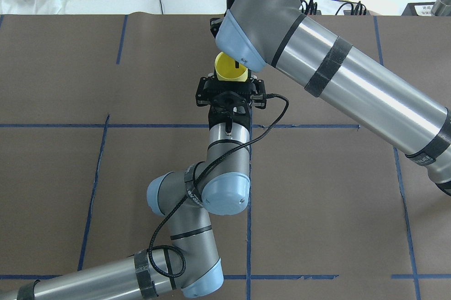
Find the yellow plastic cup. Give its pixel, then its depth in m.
(225, 68), 0.636 m
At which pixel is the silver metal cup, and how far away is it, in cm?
(440, 8), 107.6 cm
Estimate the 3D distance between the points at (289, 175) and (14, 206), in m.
0.70
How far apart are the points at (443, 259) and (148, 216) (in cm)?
73.0
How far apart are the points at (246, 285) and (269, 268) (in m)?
0.07
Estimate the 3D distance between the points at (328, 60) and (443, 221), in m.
0.63
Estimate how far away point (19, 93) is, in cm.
92.9
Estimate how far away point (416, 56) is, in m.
0.98
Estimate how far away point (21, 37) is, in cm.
100.2
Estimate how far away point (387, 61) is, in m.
0.98
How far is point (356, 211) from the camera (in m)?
0.82
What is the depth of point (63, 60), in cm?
97.3
